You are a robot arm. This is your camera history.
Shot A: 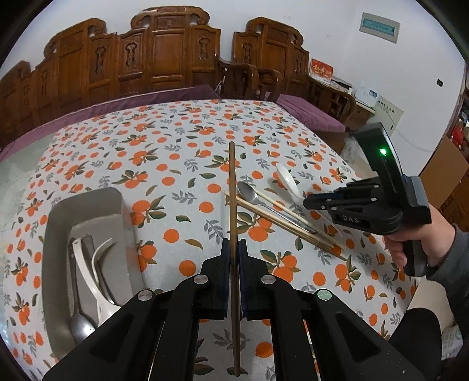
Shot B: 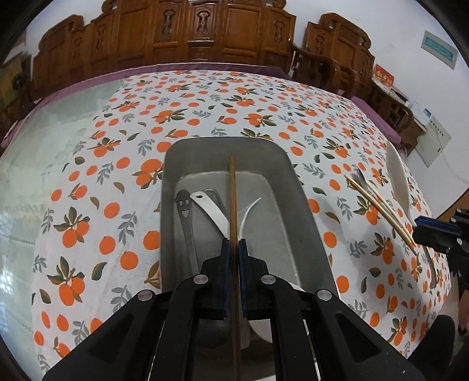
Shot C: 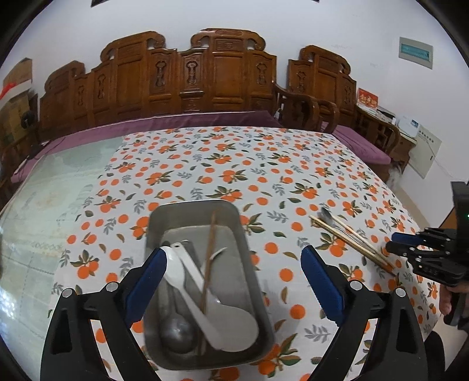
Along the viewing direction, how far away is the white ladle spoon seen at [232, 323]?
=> 0.160 meters.
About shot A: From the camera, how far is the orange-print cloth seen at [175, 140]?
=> 0.365 meters.
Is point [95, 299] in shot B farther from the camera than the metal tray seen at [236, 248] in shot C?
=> No.
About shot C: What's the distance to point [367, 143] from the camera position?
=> 1.000 meters.
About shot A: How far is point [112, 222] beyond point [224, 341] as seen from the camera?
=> 0.066 meters.
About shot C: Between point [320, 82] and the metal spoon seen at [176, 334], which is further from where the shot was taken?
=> Point [320, 82].
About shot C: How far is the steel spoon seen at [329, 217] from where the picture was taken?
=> 0.304 meters.
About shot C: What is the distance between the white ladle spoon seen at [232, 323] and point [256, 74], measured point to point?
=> 1.354 meters.
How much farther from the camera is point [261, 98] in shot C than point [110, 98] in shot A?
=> 0.312 meters.
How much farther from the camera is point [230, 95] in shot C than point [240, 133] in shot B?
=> 0.821 meters.
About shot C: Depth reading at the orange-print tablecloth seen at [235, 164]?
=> 0.427 meters.
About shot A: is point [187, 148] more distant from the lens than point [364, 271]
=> Yes.
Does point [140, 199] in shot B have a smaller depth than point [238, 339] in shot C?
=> No.
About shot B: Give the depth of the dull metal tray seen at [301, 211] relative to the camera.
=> 0.159 meters.
